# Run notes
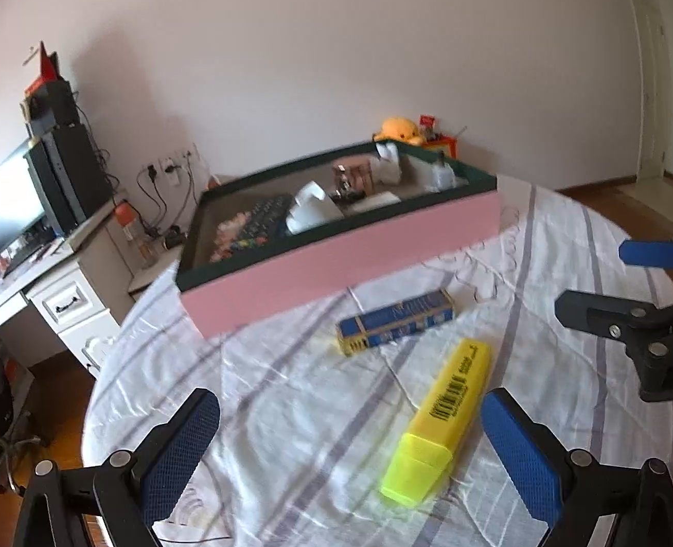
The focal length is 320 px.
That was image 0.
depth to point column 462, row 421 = 13 centimeters
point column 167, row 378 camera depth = 20 centimeters
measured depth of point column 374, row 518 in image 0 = 11 centimeters
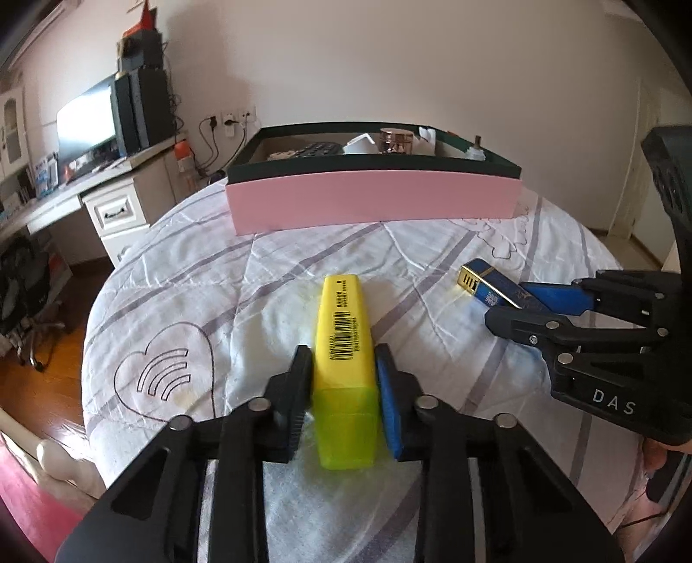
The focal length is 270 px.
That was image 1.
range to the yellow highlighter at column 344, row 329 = 12 centimeters
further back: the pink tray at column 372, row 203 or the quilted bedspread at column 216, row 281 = The pink tray
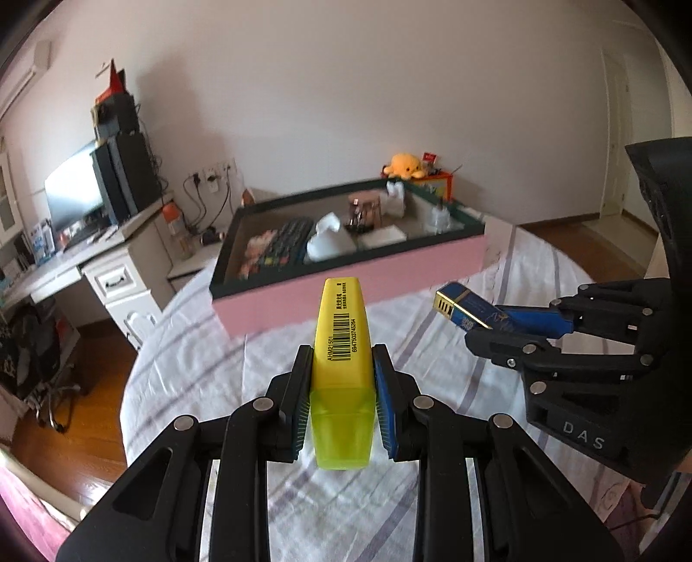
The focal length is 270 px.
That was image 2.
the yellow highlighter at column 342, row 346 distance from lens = 11 centimeters
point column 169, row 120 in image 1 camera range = 87 centimeters
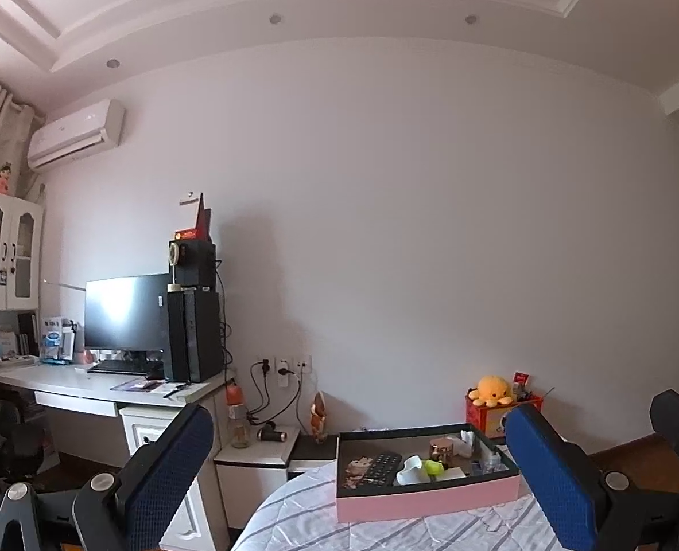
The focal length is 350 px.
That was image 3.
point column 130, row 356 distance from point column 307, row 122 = 150 centimeters
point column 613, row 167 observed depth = 165 centimeters
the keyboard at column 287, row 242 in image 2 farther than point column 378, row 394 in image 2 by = 21 centimeters
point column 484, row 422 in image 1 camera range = 7 centimeters
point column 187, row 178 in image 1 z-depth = 94 centimeters
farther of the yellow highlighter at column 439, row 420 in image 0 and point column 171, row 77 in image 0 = Point column 171, row 77 in image 0
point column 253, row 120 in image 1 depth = 105 centimeters
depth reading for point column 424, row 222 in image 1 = 22 centimeters
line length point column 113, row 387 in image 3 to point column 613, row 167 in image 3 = 288 centimeters
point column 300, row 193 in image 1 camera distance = 20 centimeters
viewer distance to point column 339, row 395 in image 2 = 10 centimeters
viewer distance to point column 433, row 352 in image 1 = 12 centimeters
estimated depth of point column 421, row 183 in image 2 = 118 centimeters
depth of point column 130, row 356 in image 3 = 153 centimeters
